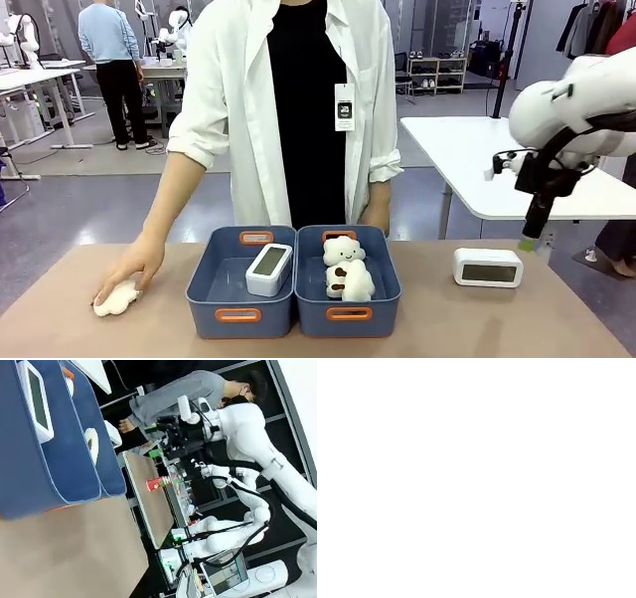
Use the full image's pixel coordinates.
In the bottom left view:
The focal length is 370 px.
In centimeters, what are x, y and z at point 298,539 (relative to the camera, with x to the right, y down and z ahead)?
(179.2, 75.1, 444.4)

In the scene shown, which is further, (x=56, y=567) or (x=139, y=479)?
(x=139, y=479)

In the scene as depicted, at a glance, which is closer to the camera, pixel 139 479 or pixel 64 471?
pixel 64 471

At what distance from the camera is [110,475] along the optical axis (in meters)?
0.78

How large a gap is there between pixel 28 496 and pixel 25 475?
2.6 cm

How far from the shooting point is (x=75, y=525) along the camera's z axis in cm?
68.8

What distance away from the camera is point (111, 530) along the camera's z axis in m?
0.89

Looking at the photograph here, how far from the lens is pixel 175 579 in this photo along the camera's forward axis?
6.943ft

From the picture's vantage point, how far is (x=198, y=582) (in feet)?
9.08

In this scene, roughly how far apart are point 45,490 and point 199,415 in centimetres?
67.3

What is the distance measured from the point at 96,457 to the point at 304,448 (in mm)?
3944

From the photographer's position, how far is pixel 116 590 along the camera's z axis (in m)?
0.77

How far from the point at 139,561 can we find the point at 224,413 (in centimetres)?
49.2

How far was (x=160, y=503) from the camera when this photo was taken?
8.605 feet

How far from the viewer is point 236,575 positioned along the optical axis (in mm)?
3223

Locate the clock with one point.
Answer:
[35, 399]

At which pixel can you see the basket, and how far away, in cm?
(3,438), 42.4 cm

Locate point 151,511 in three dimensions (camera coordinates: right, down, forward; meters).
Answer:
(-0.040, 0.194, 2.237)
